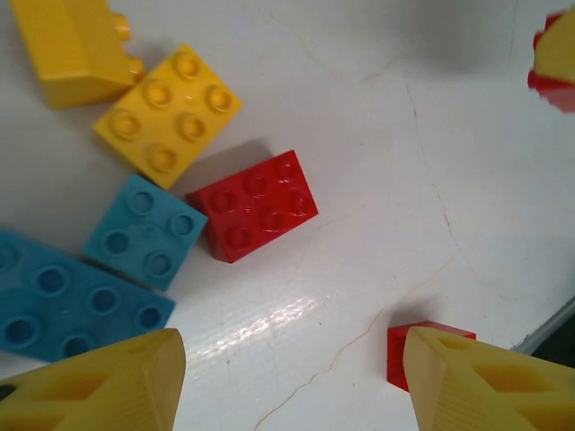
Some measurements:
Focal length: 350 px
Measuring sideways from the yellow six-stud brick at <168, 111>, which edge of the frame, left or right, could a ruler reach in the shortest distance?
Left
With the camera turning rightward, would whatever is at the centre of the current view leave the shot earlier or later than the larger blue brick at <63, 306>?
Later
Plotting raw top-origin pixel (x, y) centers on a standard y-up chart, which point sits nearer the chart's bottom, the yellow six-stud brick at <168, 111> or the larger blue brick at <63, 306>?
The yellow six-stud brick
Pulling the small blue brick at <142, 232> toward the side edge of the photo it's farthest from: right or left?
Right
If the small blue brick at <142, 232> were moved across to the opposite side of the gripper, which way would it go in the image, left or right?
Right
If the yellow six-stud brick at <168, 111> and the larger blue brick at <63, 306> were swept leftward together in the camera's view, which of the yellow six-stud brick at <168, 111> or the larger blue brick at <63, 306> would be at the back, liable to be bumped from behind?
The yellow six-stud brick
